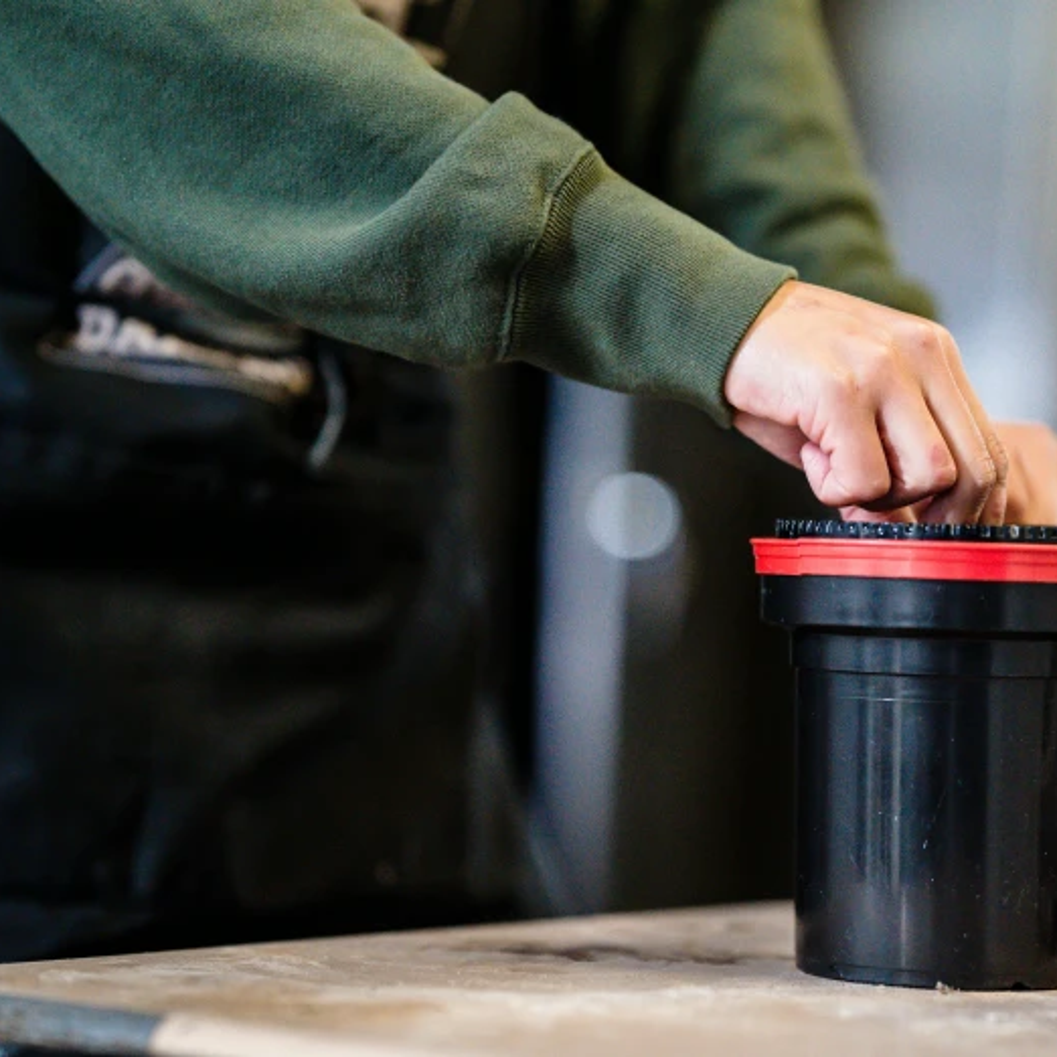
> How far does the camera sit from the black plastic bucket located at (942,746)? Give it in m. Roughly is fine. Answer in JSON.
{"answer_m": 1.02}
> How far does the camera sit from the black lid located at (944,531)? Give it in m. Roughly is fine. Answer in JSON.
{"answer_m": 1.01}
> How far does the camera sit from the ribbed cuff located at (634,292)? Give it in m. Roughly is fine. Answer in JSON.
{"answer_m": 1.04}
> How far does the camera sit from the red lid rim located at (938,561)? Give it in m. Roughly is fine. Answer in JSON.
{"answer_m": 1.00}
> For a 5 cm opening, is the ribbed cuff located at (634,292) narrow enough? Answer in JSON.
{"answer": false}
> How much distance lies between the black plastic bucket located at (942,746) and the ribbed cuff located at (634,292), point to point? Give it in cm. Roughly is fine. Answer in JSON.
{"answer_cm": 20}
